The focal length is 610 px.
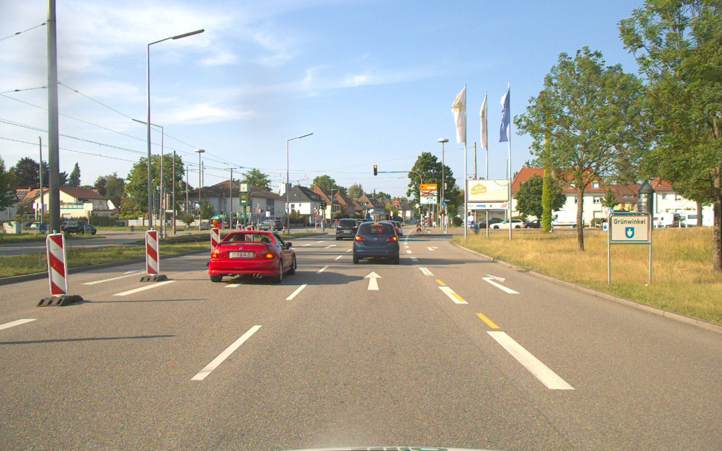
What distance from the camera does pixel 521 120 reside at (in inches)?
1227

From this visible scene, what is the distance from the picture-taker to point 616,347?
7.58 m

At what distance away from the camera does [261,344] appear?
748 cm

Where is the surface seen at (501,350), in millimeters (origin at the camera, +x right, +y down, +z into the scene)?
(1619, 1472, 7312)

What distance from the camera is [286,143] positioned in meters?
55.4

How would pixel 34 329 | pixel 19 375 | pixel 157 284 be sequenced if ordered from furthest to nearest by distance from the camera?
pixel 157 284 → pixel 34 329 → pixel 19 375

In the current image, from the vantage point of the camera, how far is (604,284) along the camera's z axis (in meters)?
14.1

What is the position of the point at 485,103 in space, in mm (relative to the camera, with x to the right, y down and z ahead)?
(9342, -8868, 47851)

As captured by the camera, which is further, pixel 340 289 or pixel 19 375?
pixel 340 289

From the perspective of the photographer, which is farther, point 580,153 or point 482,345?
point 580,153

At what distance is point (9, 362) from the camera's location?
6.29 m

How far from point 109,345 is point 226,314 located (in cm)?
270

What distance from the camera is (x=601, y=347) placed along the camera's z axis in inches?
298

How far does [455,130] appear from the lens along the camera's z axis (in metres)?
44.9

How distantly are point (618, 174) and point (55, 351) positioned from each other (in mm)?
28264

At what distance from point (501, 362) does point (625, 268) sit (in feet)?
42.0

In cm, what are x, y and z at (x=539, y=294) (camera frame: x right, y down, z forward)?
(374, 150, 1314)

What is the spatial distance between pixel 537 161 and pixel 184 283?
19.9 meters

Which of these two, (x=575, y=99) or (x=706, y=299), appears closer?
(x=706, y=299)

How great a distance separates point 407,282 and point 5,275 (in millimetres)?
9464

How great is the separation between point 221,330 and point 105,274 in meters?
9.33

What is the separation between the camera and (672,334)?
862 centimetres

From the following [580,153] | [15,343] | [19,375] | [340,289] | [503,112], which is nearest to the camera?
[19,375]
